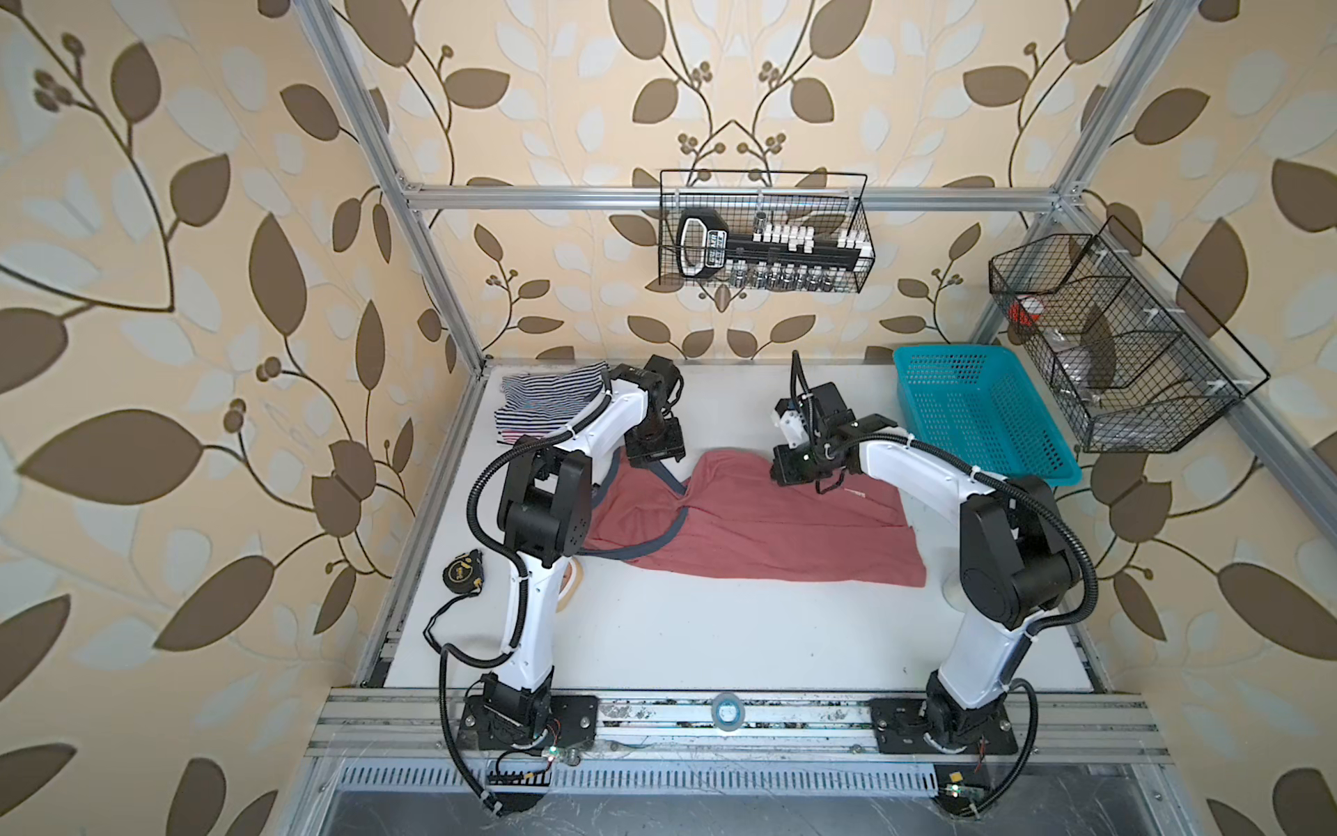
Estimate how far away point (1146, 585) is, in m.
0.787
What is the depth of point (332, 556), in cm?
79.4
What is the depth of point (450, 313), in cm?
112.4
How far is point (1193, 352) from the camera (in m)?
0.665
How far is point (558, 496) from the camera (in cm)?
57.1
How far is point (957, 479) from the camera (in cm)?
55.1
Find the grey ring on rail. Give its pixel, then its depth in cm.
(728, 710), 76.6 cm
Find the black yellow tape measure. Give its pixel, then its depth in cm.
(465, 573), 87.5 cm
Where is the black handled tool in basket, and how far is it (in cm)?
(704, 243), 84.7 cm
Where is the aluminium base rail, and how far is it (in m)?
(1092, 754), 0.748 m
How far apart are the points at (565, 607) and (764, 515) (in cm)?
39.0
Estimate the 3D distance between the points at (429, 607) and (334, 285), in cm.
54.4
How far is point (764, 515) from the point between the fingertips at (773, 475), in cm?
8.4
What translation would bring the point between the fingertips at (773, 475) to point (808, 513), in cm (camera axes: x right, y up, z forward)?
7.2, -7.6, 2.9
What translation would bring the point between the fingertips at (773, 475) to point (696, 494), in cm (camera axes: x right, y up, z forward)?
-14.1, -4.3, 4.2
